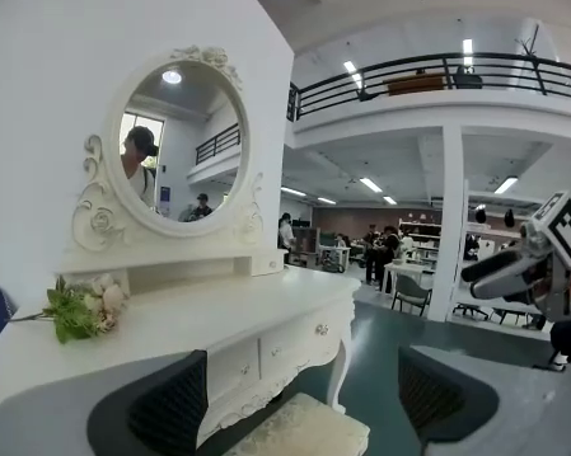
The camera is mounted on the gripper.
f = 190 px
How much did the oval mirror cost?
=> The photo can't show what the mirror cost, so I can't tell.
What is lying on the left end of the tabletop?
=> A small bunch of flowers with green leaves is lying there.
The spot at <356, 228> closer than the spot at <293, 429>?
=> No
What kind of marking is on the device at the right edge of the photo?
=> It has a black-and-white square marker pattern on it.
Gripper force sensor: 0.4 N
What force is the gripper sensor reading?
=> 0.4 N
Depth to the white dressing table @ <174, 327>, please. No need to be exact.
=> It's about 29 cm away.
Compute the depth of the spot at <304, 381> in camera coordinates. No need to be exact.
=> Roughly 98 cm.
How much distance lies between the spot at <316, 380> and the white dressing table @ <174, 327>, point to point? No need to be exact.
=> Close to 113 cm.
